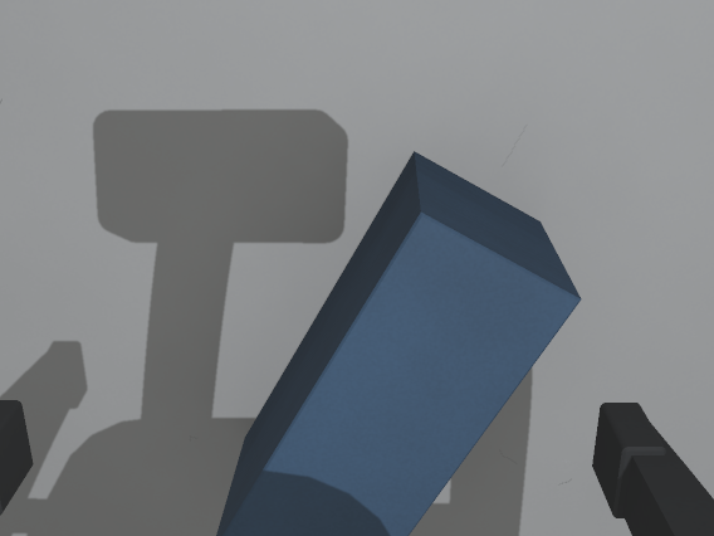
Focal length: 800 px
Depth estimate for the block at (395, 378), please. Answer in millimeters.
161 millimeters.
Tell me how far into the scene the spot at pixel (693, 189) sits, measured from the camera. Answer in millimeters.
191 millimeters.
Depth of the spot at pixel (645, 28) from the viewer, in millimeters?
178 millimeters.
What's the range from the camera to the spot at pixel (566, 154), in millimeters?
189 millimeters.
Compute the depth of the spot at pixel (60, 23) in camera coordinates. Answer in millimeters.
182 millimeters.
Distance, the spot at pixel (566, 154) to the spot at pixel (60, 23), in millimeters?
120 millimeters.
Report the depth value at the spot at pixel (695, 235). Answer in millimeters.
196 millimeters.
camera to the spot at pixel (391, 482) distance pls
Answer in millimeters.
170 millimeters.
